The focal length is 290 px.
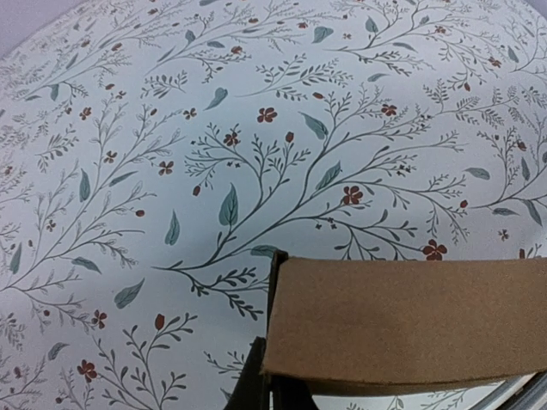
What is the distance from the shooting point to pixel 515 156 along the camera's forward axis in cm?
20.5

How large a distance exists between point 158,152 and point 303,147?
0.12 meters

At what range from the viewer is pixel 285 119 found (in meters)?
0.23

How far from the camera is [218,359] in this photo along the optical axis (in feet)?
0.57

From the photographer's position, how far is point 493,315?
74mm

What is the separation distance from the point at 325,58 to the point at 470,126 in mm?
150

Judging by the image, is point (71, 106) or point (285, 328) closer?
point (285, 328)

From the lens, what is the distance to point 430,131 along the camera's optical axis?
219 millimetres

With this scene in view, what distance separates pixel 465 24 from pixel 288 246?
356 mm

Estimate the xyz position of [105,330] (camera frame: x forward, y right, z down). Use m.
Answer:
(0.184, -0.127, 0.096)

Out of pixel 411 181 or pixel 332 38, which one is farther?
pixel 332 38

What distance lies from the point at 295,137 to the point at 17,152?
325 mm

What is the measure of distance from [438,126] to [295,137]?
12.6 centimetres

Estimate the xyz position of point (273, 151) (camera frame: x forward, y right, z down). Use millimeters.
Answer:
(222, 0, -41)

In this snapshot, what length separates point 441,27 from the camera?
0.27 metres

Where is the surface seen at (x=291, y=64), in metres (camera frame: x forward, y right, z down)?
(0.253, 0.018, -0.131)

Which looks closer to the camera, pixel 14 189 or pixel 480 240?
pixel 480 240

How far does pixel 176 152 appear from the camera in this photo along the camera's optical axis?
23.0cm

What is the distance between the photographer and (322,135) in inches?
8.82

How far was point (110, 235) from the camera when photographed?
210 mm

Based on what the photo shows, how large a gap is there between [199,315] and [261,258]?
0.06 m

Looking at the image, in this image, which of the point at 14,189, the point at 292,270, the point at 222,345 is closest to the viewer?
the point at 292,270

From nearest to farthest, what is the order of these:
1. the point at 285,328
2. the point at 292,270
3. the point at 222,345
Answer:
the point at 285,328, the point at 292,270, the point at 222,345
